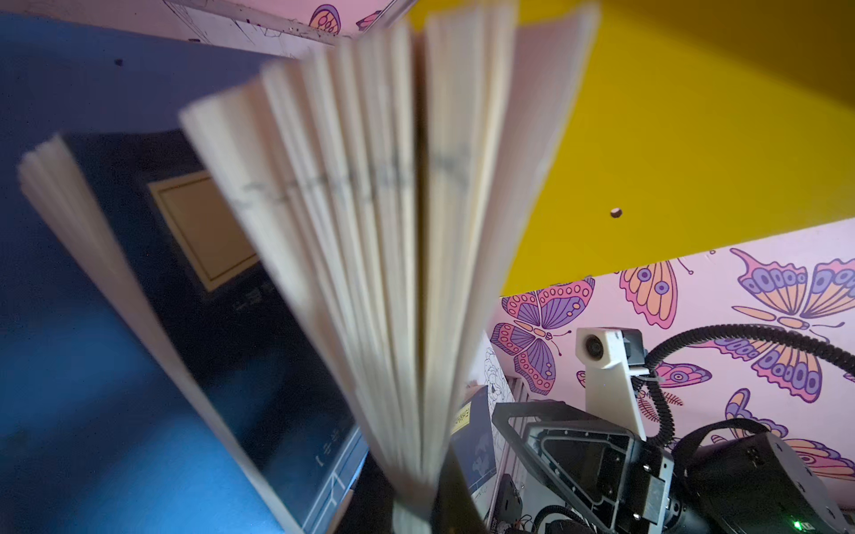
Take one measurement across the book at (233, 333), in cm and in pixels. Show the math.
Actual span ≈ 12.7 cm
Endpoints: (80, 134), (346, 480)
Span in pixels = √((346 - 80)² + (480 - 134)²) = 436 px
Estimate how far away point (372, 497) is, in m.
0.062
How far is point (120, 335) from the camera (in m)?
0.091
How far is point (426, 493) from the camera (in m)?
0.068
